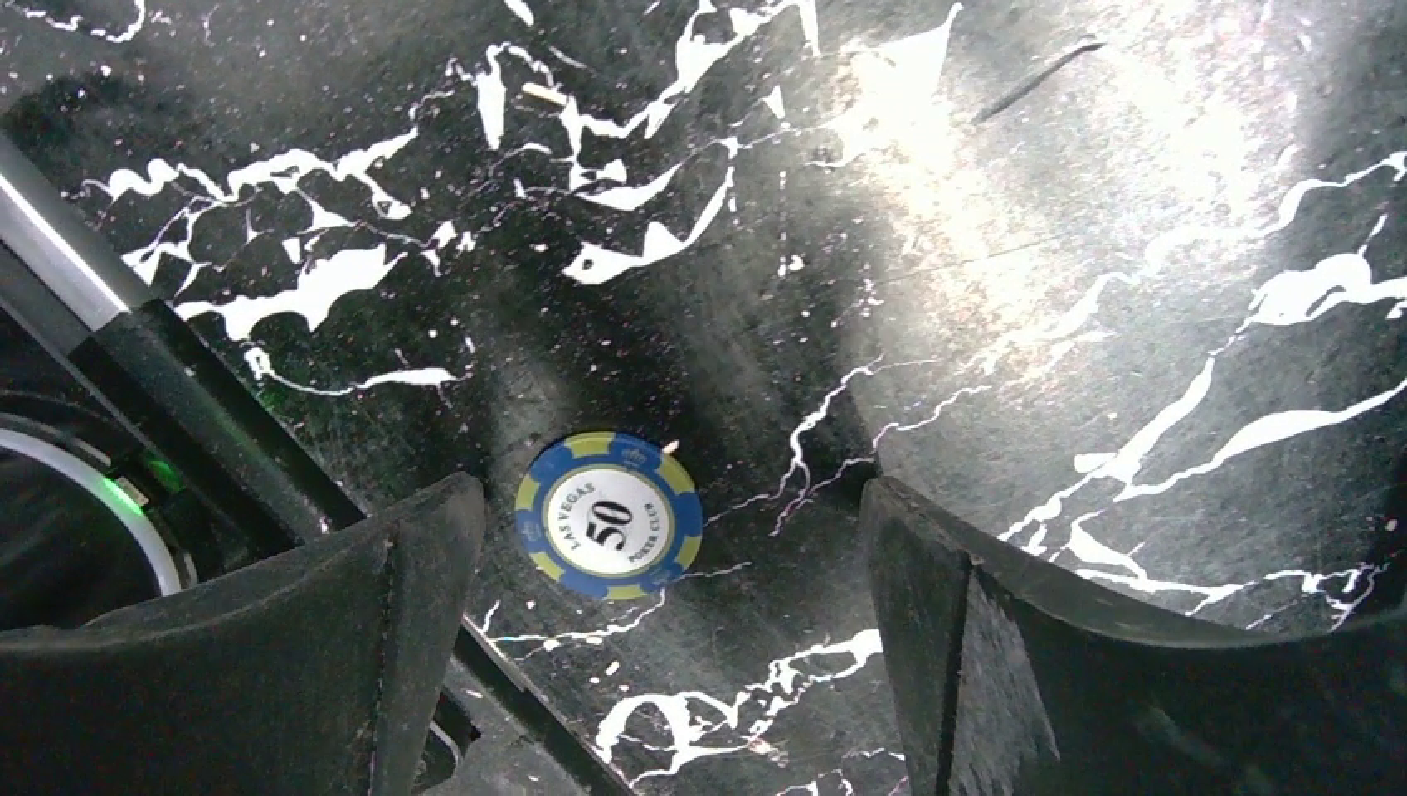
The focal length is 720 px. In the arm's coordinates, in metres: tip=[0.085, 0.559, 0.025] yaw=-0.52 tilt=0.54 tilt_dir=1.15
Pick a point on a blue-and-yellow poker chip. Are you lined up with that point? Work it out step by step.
Blue-and-yellow poker chip: pixel (608, 514)
Where the gripper would land: (667, 485)
Error right in the picture ≈ -0.013 m
Error up in the picture ≈ -0.007 m
Picture right, in the arm's axes = (cos(yaw), sin(yaw)) = (cos(-0.52), sin(-0.52)) = (0.868, -0.497)
Picture up, in the arm's axes = (-sin(yaw), cos(yaw)) = (0.497, 0.868)
Move = error right × picture right + error up × picture up = -0.013 × (0.868, -0.497) + (-0.007) × (0.497, 0.868) = (-0.015, 0.000) m
New position = tip + move = (0.085, 0.559) + (-0.015, 0.000) = (0.070, 0.559) m
Length of the move = √((-0.015)² + 0.000²) = 0.015 m
Lined up (within 0.02 m)? 0.015 < 0.02, so yes
